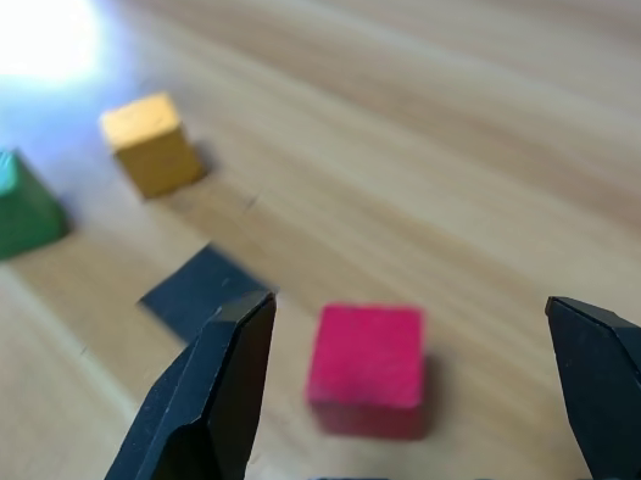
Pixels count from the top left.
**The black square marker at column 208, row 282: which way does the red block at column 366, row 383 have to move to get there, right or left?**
Left

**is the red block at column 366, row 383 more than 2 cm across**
Yes

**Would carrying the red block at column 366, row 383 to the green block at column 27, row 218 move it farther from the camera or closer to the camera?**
Farther

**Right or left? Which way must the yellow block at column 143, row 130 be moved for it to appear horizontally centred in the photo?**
Right

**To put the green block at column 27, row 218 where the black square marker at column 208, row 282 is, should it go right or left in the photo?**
Right

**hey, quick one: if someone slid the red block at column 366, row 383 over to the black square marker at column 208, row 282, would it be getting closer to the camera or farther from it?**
Farther

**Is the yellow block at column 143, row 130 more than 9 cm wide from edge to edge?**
No

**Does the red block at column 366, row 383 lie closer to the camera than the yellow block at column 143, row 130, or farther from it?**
Closer

